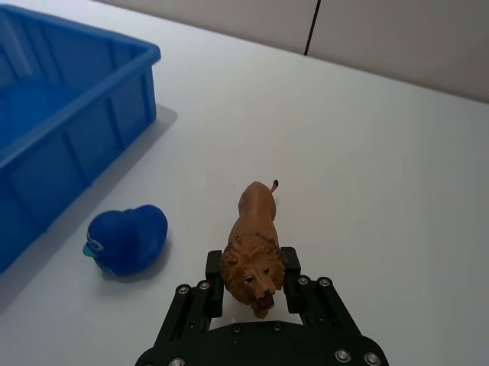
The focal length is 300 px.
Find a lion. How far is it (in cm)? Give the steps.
Location: (257, 228)
Edge pixels: (223, 251), (280, 249)
Span in the image = √((280 − 223)² + (251 − 249)²) = 57 px
Physical span ≈ 2.9 cm
Distance = focal length × physical span / span in the image = 300 × 2.9 / 57 = 15.3 cm
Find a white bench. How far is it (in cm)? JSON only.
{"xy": [366, 152], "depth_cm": 30.7}
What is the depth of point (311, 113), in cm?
34.6
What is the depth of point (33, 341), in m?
0.168
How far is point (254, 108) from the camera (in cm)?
34.4
